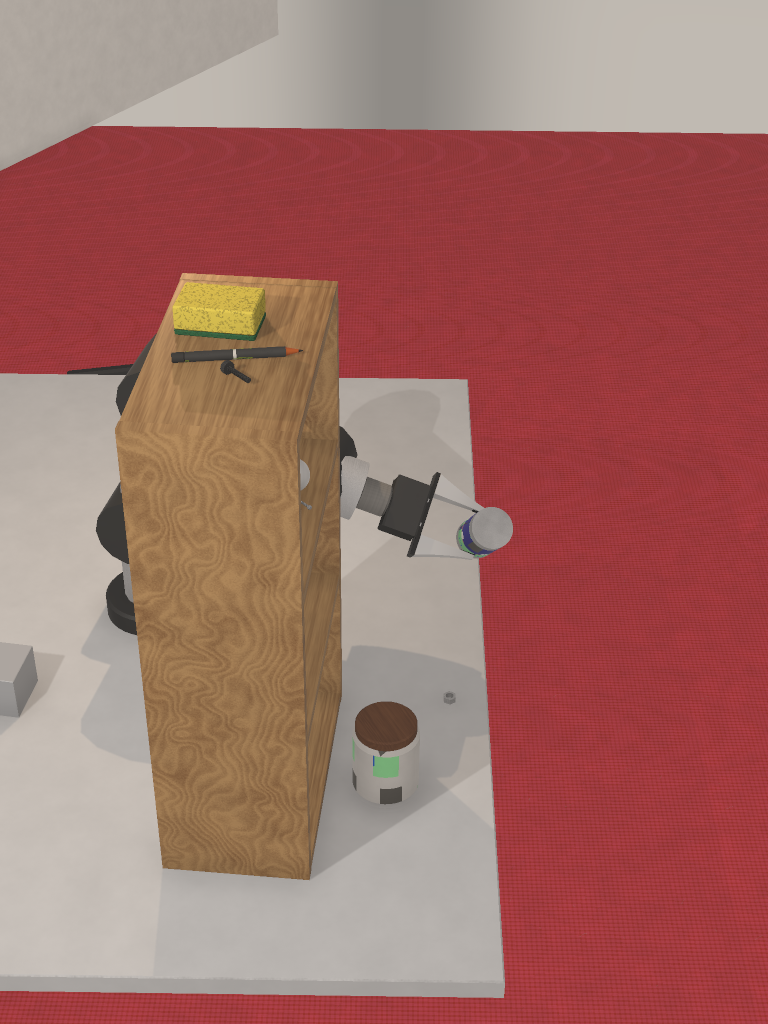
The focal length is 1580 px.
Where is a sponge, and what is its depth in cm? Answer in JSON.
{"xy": [219, 311], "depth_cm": 167.2}
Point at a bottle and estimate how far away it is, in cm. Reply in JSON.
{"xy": [485, 532], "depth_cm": 204.6}
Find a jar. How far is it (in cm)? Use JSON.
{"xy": [385, 752], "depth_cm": 194.8}
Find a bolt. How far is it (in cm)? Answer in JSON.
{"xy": [230, 369], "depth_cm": 162.2}
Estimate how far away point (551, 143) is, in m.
6.055
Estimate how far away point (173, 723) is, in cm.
177.1
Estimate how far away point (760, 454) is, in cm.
433.5
